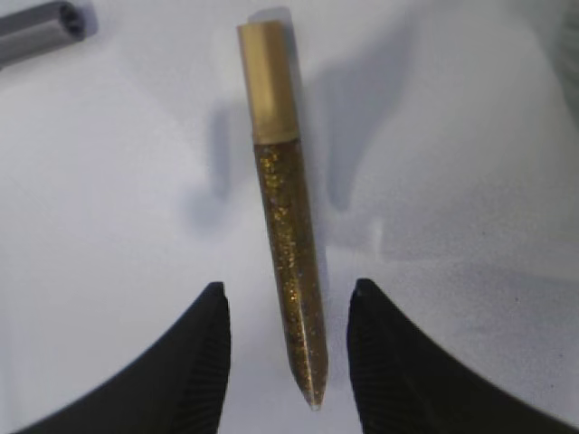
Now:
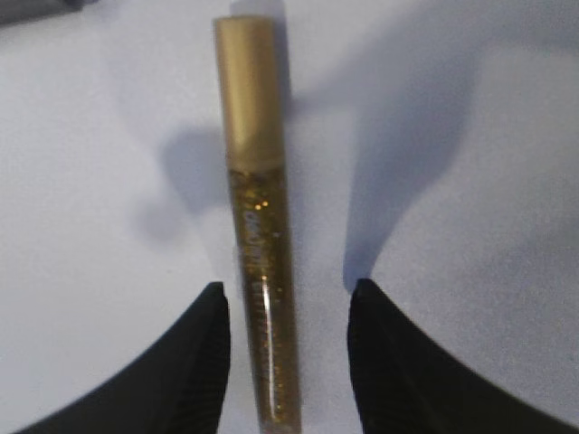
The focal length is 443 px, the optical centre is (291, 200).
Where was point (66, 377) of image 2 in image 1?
[86, 359]
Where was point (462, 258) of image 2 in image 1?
[404, 210]
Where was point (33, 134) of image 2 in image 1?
[50, 140]
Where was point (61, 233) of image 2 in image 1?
[75, 224]
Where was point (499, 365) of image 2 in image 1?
[454, 307]
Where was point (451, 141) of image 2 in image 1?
[377, 111]
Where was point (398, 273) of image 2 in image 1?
[354, 230]
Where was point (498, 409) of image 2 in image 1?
on the gripper
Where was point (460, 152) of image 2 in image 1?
[386, 119]
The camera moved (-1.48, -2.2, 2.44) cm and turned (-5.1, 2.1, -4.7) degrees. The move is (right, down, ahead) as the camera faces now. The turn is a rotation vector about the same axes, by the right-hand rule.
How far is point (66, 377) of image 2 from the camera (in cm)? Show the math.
Match in image 1: (86, 359)
Lens distortion: small
Without the rotation = (86, 359) rotated by (5.1, -2.1, 4.7) degrees = (61, 301)
Disparity in y = 301 - 377 = -76 px
Pixels from centre = 301 - 200 = 101 px
Depth = (focal length * move down - pixels from centre * move ahead) / disparity = (443 * (-2.2) - 101 * 2.44) / (-76) = (-974.6 - 246.44) / (-76) = -1221.04 / (-76) = 16.1 cm
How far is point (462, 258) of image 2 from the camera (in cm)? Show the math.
Match in image 1: (404, 210)
Lens distortion: small
Without the rotation = (404, 210) rotated by (5.1, -2.1, 4.7) degrees = (387, 179)
Disparity in y = 179 - 258 = -79 px
Pixels from centre = 179 - 200 = -21 px
Depth = (focal length * move down - pixels from centre * move ahead) / disparity = (443 * (-2.2) - (-21) * 2.44) / (-79) = (-974.6 - (-51.24)) / (-79) = -923.36 / (-79) = 11.7 cm
